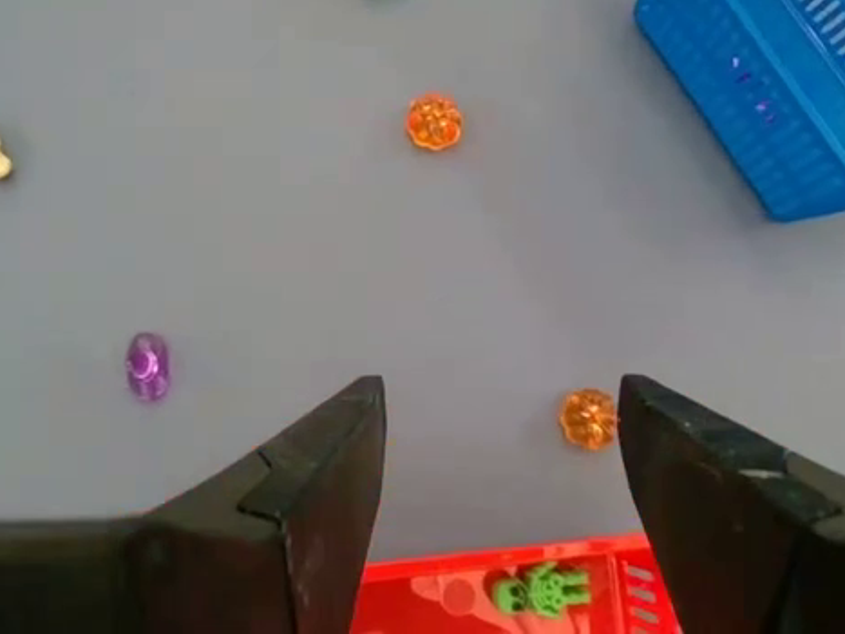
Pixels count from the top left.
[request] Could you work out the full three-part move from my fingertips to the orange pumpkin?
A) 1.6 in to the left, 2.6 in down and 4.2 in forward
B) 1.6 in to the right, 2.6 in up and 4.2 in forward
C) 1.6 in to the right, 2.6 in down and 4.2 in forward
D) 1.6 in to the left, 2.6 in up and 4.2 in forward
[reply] C
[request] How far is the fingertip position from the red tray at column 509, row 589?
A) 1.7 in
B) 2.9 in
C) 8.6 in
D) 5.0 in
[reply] D
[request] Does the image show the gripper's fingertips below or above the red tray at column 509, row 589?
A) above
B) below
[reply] A
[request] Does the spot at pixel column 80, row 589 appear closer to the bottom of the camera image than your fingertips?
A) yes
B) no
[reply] A
